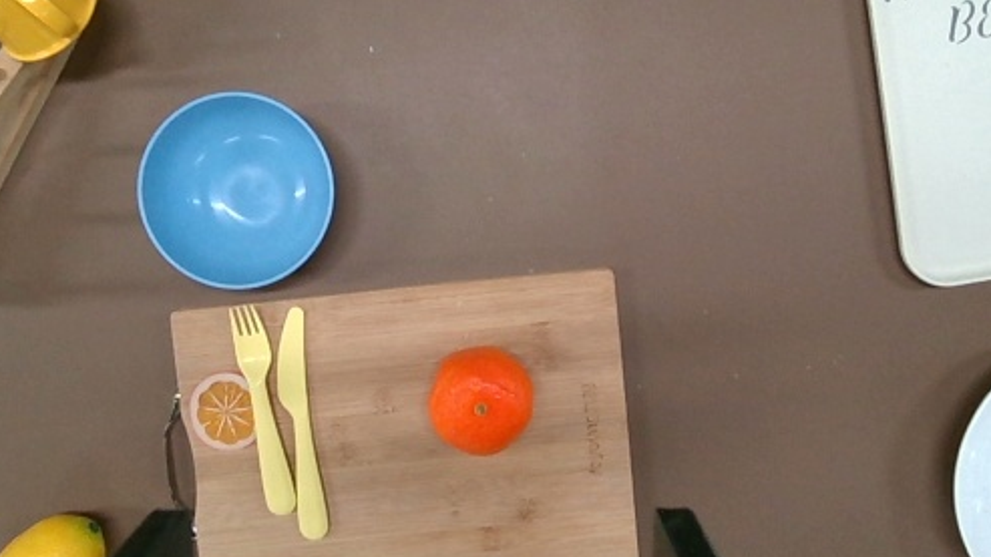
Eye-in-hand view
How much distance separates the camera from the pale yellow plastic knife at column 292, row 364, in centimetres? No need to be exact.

58 centimetres, roughly.

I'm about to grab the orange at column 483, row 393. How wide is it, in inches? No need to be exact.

Probably around 3 inches.

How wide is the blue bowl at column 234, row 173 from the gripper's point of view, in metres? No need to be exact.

Looks like 0.13 metres.

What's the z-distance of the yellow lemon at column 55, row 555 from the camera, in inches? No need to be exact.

I'd estimate 22 inches.

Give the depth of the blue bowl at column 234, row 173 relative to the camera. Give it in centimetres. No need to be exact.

Maybe 57 centimetres.

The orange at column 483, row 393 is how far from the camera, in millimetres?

520 millimetres from the camera.

